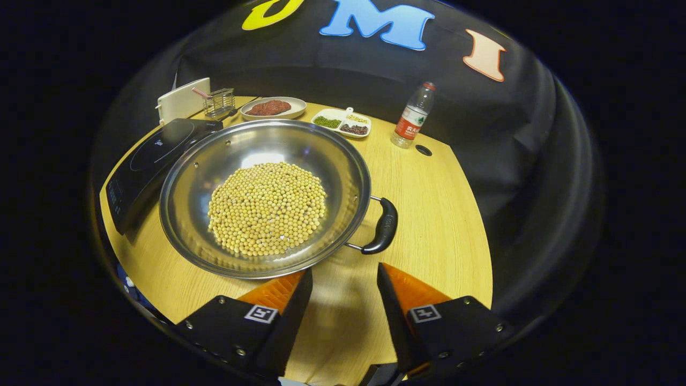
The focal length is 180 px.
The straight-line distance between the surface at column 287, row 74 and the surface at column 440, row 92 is 529 millimeters.
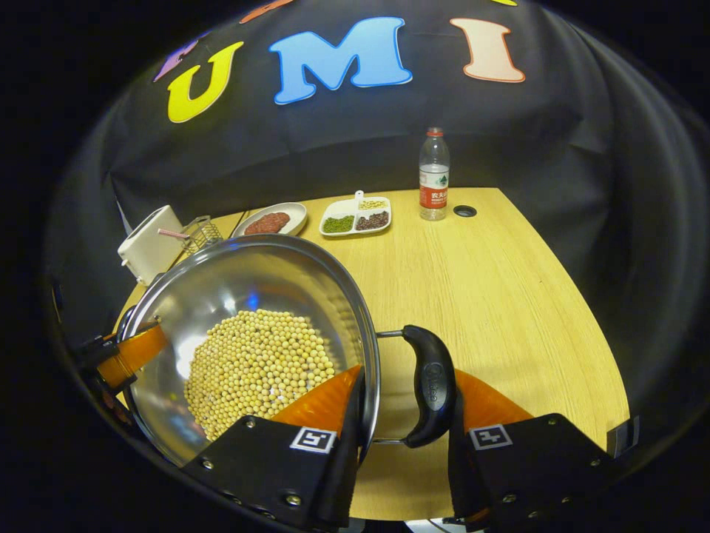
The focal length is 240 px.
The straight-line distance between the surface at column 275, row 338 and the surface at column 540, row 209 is 741 millimeters.
